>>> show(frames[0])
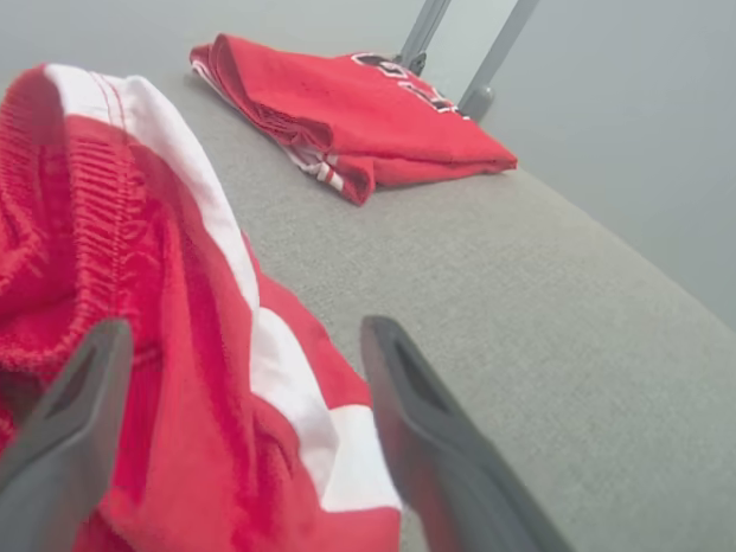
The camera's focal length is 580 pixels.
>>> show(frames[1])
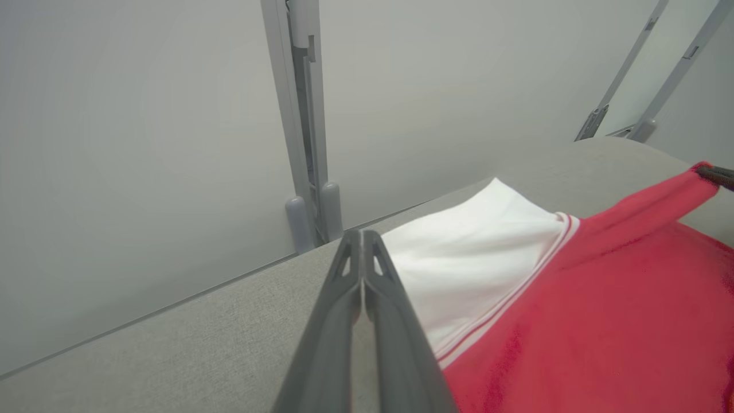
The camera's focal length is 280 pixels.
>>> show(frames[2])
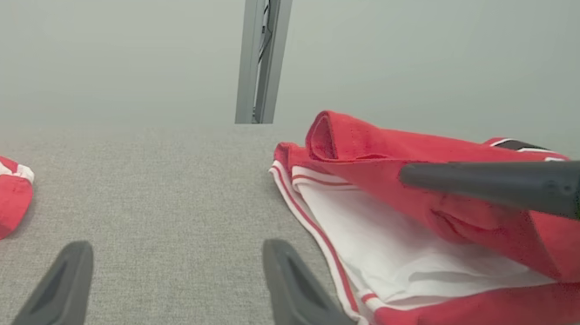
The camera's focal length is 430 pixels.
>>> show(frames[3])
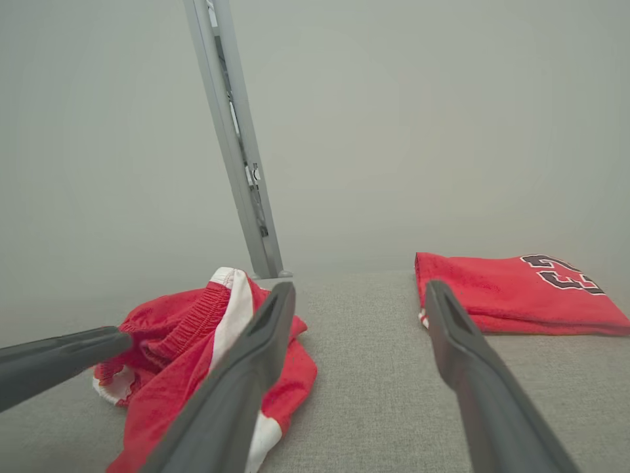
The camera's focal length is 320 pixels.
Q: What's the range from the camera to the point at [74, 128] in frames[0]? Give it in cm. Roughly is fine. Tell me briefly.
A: About 14 centimeters.
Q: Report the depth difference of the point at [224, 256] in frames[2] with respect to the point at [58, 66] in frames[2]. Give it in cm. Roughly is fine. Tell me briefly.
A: I'd say -41 centimeters.
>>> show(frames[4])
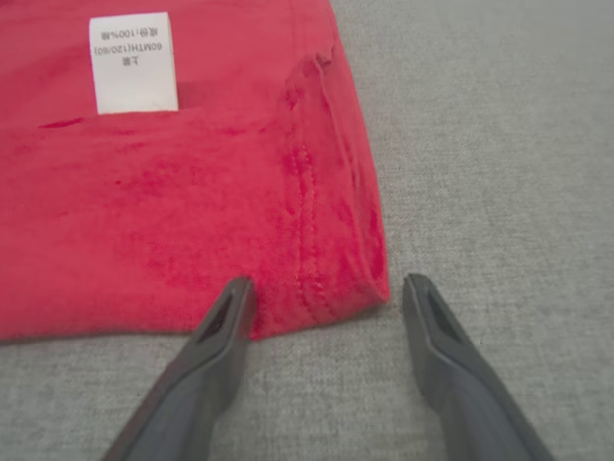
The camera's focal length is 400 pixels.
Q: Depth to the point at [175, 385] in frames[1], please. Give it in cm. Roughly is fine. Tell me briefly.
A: Close to 20 centimeters.
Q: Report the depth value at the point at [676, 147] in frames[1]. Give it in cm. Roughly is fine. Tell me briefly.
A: The depth is 77 centimeters.
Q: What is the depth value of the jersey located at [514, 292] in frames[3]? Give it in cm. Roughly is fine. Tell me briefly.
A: Roughly 31 centimeters.
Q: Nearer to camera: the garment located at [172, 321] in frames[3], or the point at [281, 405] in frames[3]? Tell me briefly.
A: The point at [281, 405] in frames[3], it seems.
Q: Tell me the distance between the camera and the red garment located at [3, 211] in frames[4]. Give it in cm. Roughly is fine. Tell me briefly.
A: Approximately 12 centimeters.
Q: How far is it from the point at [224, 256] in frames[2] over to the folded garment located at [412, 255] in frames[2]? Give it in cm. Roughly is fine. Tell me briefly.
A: Roughly 11 centimeters in a straight line.
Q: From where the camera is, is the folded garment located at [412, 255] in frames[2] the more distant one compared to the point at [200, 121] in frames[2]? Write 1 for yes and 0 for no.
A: 0
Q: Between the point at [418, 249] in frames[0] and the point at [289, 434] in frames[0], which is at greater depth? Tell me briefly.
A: The point at [418, 249] in frames[0] is deeper.
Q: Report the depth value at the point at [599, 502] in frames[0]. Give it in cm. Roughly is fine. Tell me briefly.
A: I'd say 27 centimeters.
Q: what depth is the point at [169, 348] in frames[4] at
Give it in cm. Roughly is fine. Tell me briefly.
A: Roughly 10 centimeters from the viewpoint.
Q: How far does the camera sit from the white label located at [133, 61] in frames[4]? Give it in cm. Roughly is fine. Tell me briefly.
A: Somewhere near 14 centimeters.
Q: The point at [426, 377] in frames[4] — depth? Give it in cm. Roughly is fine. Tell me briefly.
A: I'd estimate 8 centimeters.
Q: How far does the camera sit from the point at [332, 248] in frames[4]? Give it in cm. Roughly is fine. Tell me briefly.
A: It's roughly 10 centimeters from the lens.
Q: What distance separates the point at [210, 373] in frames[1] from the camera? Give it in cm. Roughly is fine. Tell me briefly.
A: About 20 centimeters.
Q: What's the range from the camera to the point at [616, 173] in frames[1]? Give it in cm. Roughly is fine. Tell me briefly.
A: It's roughly 45 centimeters from the lens.
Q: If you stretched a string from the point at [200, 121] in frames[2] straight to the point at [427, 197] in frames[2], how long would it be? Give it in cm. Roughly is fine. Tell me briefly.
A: Just about 58 centimeters.
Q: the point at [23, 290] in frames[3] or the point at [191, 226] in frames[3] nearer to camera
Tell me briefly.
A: It's the point at [191, 226] in frames[3].
